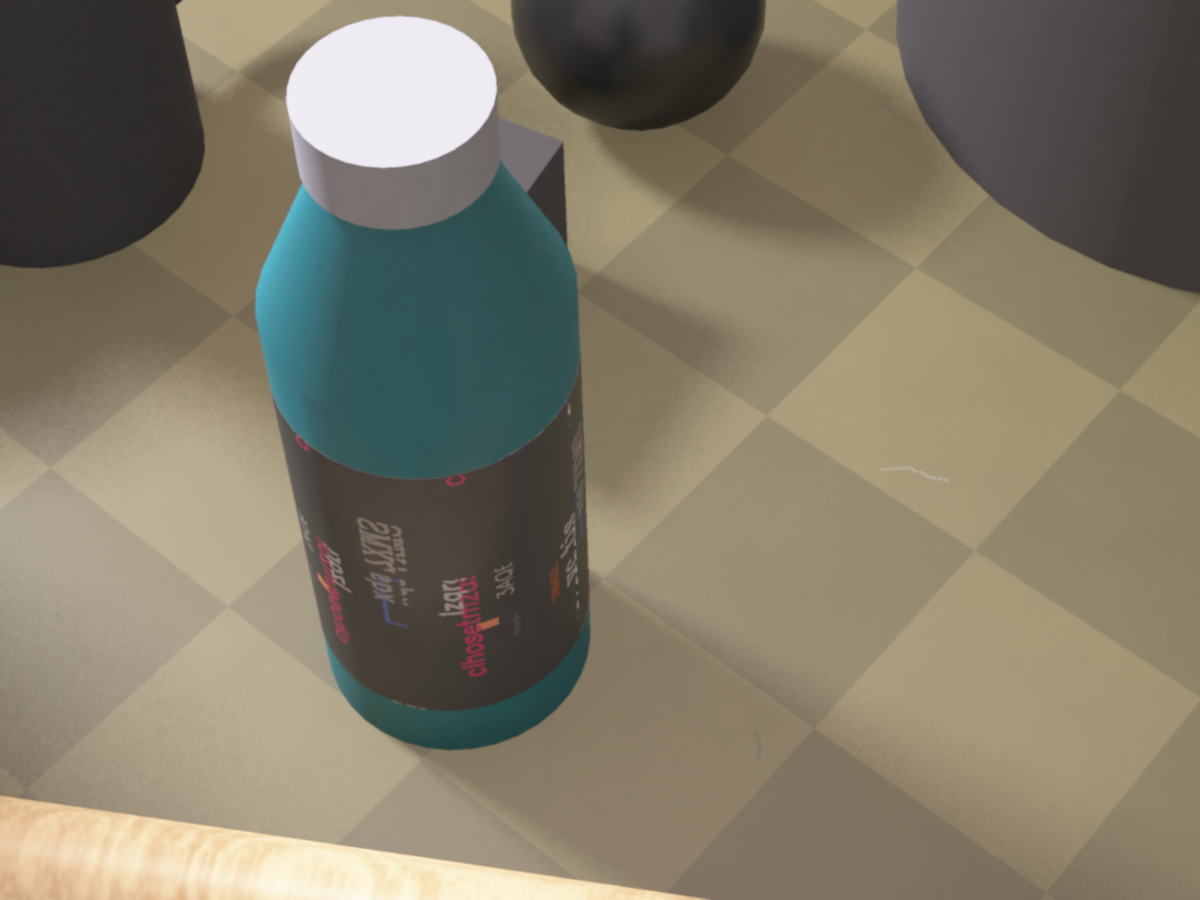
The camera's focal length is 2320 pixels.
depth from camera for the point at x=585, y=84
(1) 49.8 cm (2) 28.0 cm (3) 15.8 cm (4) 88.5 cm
(1) 49.8 cm
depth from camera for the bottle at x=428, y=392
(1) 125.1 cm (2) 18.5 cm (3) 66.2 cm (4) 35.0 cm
(4) 35.0 cm
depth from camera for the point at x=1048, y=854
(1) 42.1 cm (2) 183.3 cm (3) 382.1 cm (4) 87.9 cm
(1) 42.1 cm
